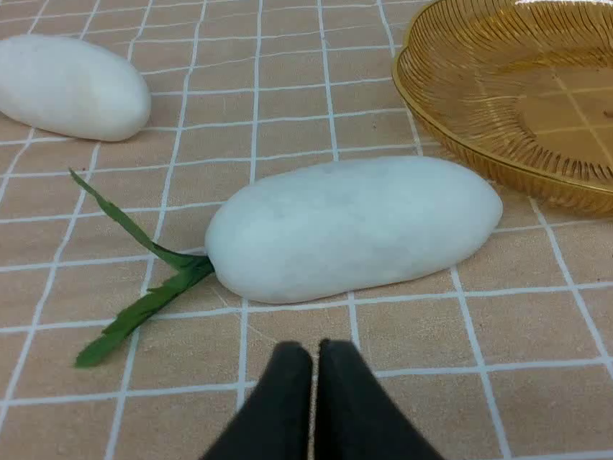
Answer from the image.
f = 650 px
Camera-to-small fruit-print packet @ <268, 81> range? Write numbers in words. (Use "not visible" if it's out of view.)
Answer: not visible
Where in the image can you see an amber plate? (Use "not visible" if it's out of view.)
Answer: <455, 139>
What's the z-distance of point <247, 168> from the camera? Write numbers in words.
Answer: Thirty-seven centimetres
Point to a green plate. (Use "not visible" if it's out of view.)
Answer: not visible
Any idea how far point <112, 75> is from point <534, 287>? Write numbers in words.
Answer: Twenty-five centimetres
